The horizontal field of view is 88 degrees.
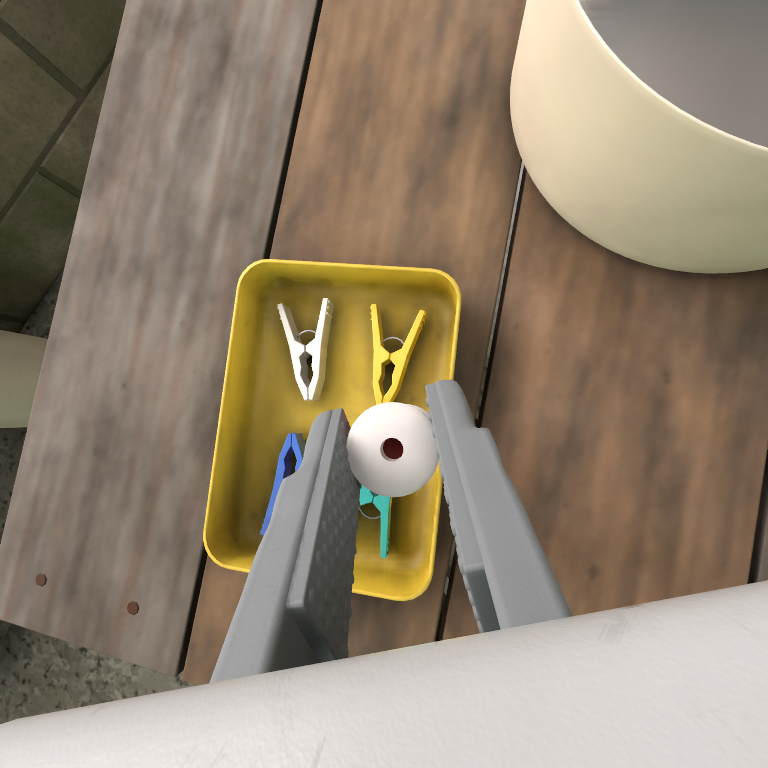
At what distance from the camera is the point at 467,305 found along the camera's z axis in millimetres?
209

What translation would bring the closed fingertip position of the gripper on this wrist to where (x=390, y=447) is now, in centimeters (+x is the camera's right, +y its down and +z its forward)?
(-0.1, 1.2, -2.4)

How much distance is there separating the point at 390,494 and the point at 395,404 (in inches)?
1.04

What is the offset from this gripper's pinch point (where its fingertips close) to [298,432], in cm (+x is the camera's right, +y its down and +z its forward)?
(-4.9, 1.9, 6.9)

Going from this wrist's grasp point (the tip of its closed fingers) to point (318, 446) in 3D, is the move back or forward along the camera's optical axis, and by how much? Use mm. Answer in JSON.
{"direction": "back", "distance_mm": 34}

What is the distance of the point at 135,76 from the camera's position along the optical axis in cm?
25.0

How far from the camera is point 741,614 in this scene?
3.7 cm

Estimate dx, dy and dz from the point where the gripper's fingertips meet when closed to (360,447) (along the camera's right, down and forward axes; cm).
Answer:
(-1.0, 1.2, -2.8)

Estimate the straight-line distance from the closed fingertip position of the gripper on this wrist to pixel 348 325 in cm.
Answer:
8.3

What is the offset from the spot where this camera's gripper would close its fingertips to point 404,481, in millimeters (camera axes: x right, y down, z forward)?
(3, 21, -30)

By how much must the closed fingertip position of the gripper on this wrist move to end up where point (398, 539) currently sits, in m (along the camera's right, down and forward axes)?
(0.005, 0.072, 0.057)

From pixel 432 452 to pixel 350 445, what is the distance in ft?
0.080

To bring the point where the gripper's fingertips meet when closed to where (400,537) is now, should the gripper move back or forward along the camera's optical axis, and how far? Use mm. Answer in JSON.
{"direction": "forward", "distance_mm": 57}

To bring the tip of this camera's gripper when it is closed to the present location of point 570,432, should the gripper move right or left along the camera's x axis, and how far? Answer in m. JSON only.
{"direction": "right", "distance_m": 0.090}

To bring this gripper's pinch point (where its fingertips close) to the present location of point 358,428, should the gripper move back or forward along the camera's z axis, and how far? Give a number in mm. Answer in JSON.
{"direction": "back", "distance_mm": 27}

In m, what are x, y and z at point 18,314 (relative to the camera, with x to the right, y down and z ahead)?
(-1.026, -0.195, 1.112)

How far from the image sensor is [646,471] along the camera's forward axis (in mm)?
190

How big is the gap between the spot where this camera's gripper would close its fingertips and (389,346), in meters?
0.071

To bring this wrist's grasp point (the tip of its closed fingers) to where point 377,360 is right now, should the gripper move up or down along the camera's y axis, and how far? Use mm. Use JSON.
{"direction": "up", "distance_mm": 19}

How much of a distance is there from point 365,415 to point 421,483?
0.026 meters
